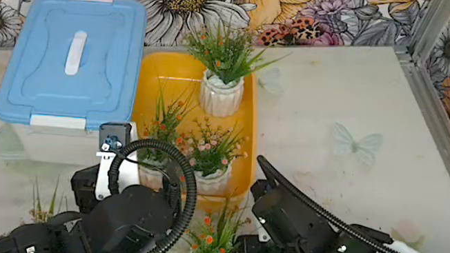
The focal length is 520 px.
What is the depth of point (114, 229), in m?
0.465
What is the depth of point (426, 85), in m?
1.243
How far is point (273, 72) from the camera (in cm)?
120.8
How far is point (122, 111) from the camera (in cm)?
89.6
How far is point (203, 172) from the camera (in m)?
0.945
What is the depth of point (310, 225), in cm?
65.6
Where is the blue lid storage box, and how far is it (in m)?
(74, 63), 0.968 m
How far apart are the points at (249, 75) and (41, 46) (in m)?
0.430
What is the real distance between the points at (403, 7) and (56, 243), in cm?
101.6
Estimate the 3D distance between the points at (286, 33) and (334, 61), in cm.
13.0
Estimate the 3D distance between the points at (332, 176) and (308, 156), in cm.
5.9
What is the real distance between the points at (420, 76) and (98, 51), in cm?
79.3
